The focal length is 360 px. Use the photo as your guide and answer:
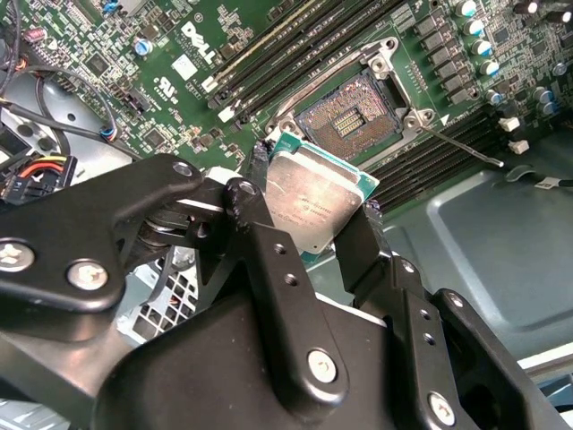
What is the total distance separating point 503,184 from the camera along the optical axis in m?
0.251

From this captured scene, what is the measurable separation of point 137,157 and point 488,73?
0.810ft

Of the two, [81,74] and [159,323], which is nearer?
[81,74]

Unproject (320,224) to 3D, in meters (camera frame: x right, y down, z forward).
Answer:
(0.015, 0.005, 0.152)

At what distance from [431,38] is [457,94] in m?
0.043

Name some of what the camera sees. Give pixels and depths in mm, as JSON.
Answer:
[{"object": "motherboard", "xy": [162, 94], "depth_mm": 242}]

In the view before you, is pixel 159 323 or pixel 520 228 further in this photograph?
pixel 159 323

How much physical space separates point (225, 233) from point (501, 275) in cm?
17.5

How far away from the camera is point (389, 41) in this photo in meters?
0.220

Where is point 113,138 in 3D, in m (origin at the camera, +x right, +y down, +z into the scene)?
(-0.118, -0.051, 0.240)

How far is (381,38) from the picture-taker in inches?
8.62

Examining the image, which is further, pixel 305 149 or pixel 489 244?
pixel 489 244

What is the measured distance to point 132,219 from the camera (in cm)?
8.5

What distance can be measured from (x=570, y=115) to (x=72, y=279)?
1.005ft

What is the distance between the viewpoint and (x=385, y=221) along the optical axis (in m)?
0.295

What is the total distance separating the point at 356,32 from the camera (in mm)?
217

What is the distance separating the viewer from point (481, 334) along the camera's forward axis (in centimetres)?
9.9

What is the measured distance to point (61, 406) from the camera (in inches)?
2.28
